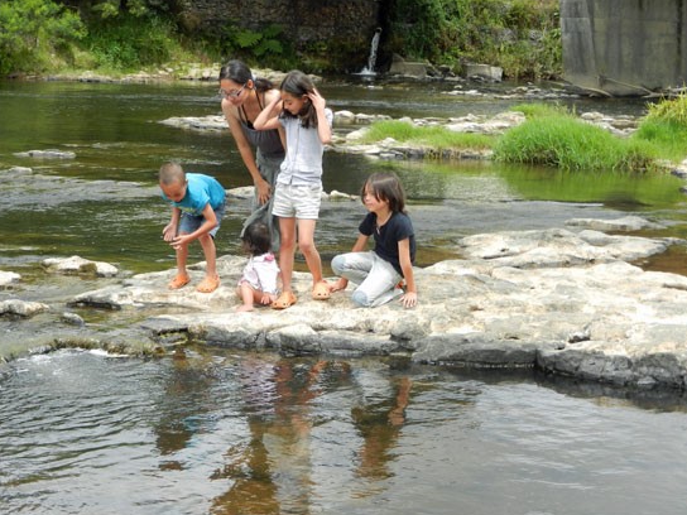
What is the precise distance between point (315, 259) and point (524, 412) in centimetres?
185

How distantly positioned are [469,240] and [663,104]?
8.98 metres

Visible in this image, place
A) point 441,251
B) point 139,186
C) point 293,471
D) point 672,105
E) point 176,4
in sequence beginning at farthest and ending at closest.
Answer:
point 176,4 → point 672,105 → point 139,186 → point 441,251 → point 293,471

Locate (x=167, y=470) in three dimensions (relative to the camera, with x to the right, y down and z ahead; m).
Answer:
(-0.76, 0.92, 4.81)

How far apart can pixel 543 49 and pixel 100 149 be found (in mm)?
25816

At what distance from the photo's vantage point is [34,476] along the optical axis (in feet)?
15.4

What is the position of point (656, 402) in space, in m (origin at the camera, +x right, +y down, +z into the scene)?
(1.64, 0.76, 5.86)

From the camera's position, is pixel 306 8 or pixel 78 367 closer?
pixel 78 367

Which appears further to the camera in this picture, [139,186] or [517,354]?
[139,186]

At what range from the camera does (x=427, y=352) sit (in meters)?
6.36

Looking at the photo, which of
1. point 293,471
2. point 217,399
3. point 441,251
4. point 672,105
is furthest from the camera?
point 672,105

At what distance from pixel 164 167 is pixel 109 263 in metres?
2.04

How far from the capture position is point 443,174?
15.2 metres

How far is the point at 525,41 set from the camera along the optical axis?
131ft

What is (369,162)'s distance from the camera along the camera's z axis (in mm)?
16169

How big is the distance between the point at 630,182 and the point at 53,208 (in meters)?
7.77

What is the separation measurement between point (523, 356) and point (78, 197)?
23.1 ft

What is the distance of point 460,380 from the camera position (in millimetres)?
6130

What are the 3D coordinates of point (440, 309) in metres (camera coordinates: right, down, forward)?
(0.58, 0.32, 6.72)

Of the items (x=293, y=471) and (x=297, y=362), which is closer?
(x=293, y=471)

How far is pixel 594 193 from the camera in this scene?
13.9 metres

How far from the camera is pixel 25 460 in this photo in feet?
15.9

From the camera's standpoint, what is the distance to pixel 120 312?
22.9 ft
